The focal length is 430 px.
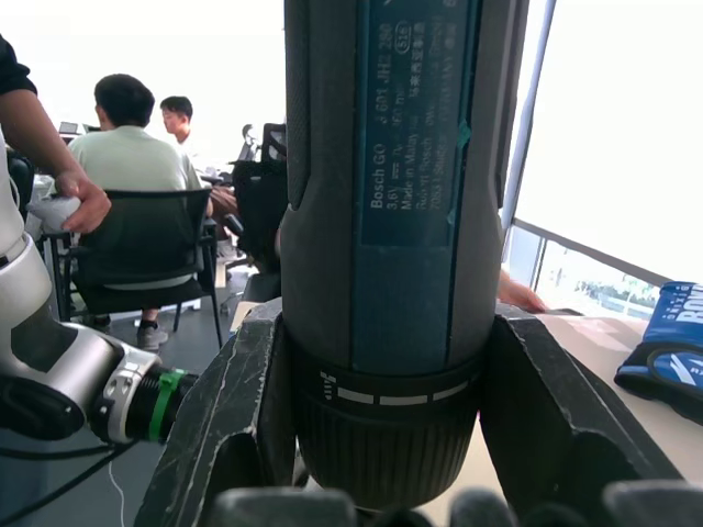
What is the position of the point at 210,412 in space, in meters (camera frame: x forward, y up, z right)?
(0.059, -0.021, -0.019)

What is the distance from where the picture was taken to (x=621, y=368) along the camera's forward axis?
549 mm

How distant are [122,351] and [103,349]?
0.051ft

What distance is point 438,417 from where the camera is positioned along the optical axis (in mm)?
74

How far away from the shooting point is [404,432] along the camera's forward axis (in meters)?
0.074

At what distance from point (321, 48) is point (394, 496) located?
79 mm

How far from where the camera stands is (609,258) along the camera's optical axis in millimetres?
1070

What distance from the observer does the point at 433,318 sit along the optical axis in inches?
2.63

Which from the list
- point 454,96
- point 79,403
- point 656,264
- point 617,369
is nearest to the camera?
point 454,96

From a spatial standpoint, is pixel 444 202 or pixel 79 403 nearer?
pixel 444 202

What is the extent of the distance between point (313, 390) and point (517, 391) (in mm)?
34

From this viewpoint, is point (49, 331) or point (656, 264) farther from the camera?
point (656, 264)

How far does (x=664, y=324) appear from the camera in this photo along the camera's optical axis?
60.2cm

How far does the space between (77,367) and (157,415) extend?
6.5 centimetres

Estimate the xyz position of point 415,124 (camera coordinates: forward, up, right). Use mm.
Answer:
(59, 18, 9)

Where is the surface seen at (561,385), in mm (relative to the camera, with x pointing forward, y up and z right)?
(62, -18, 30)

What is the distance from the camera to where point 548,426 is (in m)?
0.061

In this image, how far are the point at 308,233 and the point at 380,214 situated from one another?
0.040 feet

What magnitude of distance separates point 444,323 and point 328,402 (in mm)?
24

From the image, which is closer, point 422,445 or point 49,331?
point 422,445

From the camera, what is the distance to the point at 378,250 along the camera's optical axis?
63mm

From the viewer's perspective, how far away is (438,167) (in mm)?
60

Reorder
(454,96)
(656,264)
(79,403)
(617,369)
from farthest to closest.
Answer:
1. (656,264)
2. (617,369)
3. (79,403)
4. (454,96)
